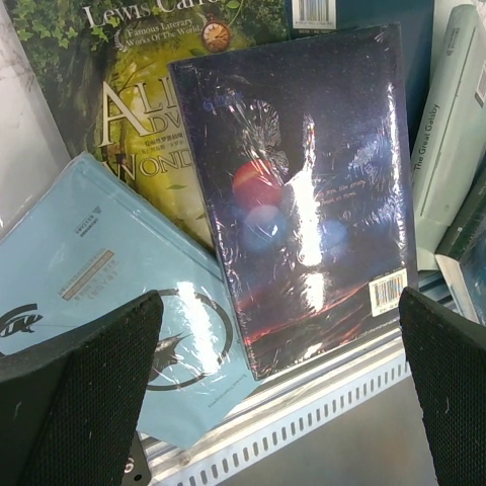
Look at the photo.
[request] Seen from the camera, does reaching the pale mint book @ (92, 247) from its right put the hand between the plastic-wrapped navy book @ (298, 122) and the pale mint book @ (92, 247)? Format: JSON
[reply] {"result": "yes"}
[request] For a vector drawn from the plastic-wrapped navy book @ (298, 122) to the pale mint book @ (92, 247) in image coordinates, does its horizontal component point left or right? Format: JSON
[reply] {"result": "left"}
